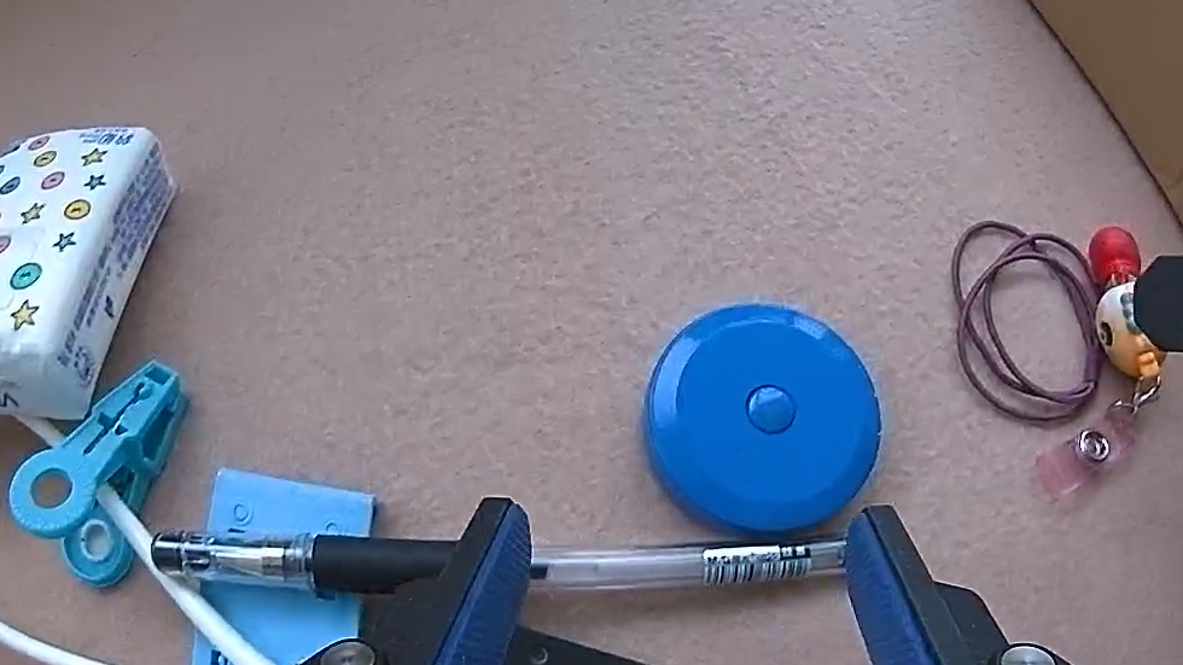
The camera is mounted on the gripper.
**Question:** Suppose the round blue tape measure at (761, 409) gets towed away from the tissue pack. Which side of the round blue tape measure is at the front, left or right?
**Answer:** right

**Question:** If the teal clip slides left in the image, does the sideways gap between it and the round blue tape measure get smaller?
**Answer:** no

